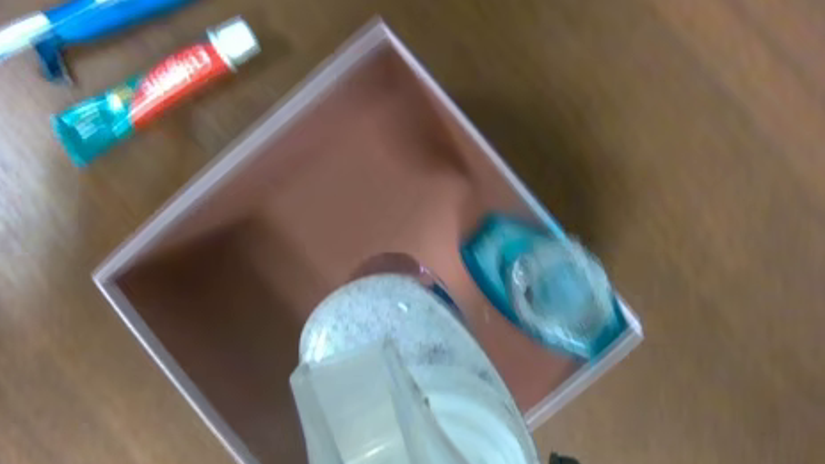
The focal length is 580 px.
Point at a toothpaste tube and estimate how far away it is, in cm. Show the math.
Position in the image: (109, 116)
Edge pixels: (63, 144), (254, 38)
Size in pixels = √((254 - 63)² + (144 - 38)²) = 218 px
Actual size ≈ 14.3 cm
Distance from the camera = focal length · actual size / size in pixels = 580 · 14.3 / 218 = 38.0 cm
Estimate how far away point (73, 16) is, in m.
0.36
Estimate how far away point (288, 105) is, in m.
0.28
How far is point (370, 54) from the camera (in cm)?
28.8
